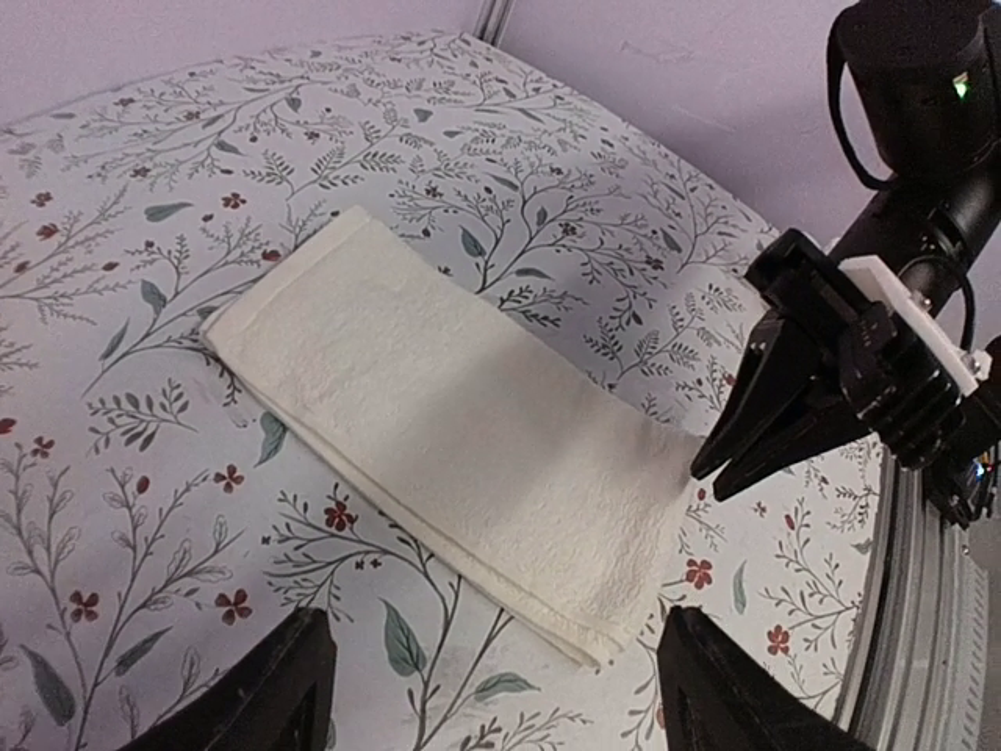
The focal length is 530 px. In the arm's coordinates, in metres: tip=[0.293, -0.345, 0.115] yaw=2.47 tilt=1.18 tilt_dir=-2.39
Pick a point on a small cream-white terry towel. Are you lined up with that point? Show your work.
Small cream-white terry towel: at (537, 484)
Spot straight below the gripper: (404, 689)
Offset right in the picture ≈ 0.054 m
Offset up in the picture ≈ 0.097 m
Picture right, in the arm's axes = (cos(yaw), sin(yaw)) = (cos(2.47), sin(2.47)) = (-0.783, 0.622)
Picture up, in the arm's axes = (-sin(yaw), cos(yaw)) = (-0.622, -0.783)
Move = offset right × picture right + offset up × picture up = 0.054 × (-0.783, 0.622) + 0.097 × (-0.622, -0.783) = (-0.103, -0.042) m
New position = tip + move = (0.293, -0.345) + (-0.103, -0.042) = (0.190, -0.387) m
Distance to move = √((-0.103)² + (-0.042)²) = 0.111 m
Lined up (within 0.02 m)? 0.111 ≥ 0.02, so no
